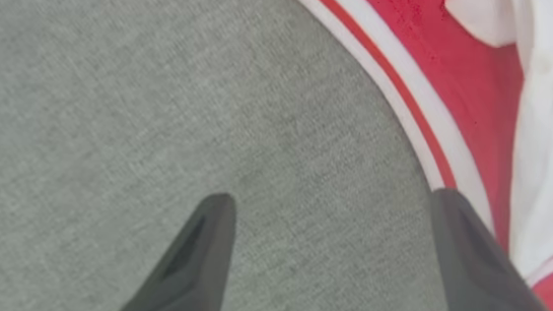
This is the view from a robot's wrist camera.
Q: Looking at this photo, what's the depth of the spot at pixel [475, 102]? Give it in inches.
A: 6.0
Q: How far are the spot at pixel [261, 81] and the spot at pixel [413, 297] from each other? Give it in inches.
A: 3.6
Q: So how far away from us is the spot at pixel [426, 255] in this picture? Give it in inches.
A: 6.5
Q: What's the camera depth reading for the spot at pixel [394, 272]? Give it in inches.
A: 6.6
Q: What's the z-distance of the spot at pixel [413, 297] from the camera? Give it in inches.
A: 6.6
Q: If I'm looking through this camera, how far away is the spot at pixel [504, 214]? Give it in inches.
A: 6.0
Q: Estimate the camera's range to the spot at pixel [261, 81]. Give it in inches.
A: 6.6
